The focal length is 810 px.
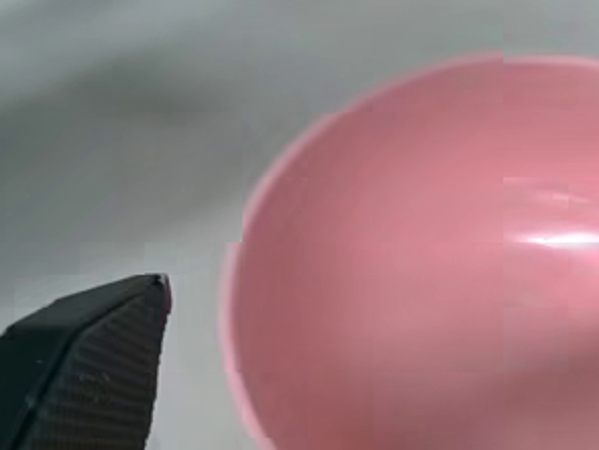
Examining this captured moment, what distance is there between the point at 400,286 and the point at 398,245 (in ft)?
0.037

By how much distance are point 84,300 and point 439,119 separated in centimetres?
14.5

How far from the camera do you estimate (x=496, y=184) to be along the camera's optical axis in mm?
222

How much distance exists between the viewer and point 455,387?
206 mm

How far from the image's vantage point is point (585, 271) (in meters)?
0.214

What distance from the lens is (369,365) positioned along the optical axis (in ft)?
0.686

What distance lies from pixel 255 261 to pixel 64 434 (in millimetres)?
125

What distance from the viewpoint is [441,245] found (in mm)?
222

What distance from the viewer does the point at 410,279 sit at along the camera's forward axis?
0.220 m

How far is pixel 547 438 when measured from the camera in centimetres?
19.7

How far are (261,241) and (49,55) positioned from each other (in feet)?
0.516

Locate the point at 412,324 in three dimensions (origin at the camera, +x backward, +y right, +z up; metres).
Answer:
(-0.216, 0.031, -0.027)

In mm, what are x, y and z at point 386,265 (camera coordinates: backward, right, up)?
(-221, 24, -11)

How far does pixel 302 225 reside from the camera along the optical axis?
20.8 cm

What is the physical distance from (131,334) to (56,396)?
0.021 meters

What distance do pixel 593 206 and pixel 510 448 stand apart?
2.77 inches

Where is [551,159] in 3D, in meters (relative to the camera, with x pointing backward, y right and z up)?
(-0.217, 0.070, 0.018)

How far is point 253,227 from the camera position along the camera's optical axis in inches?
7.69
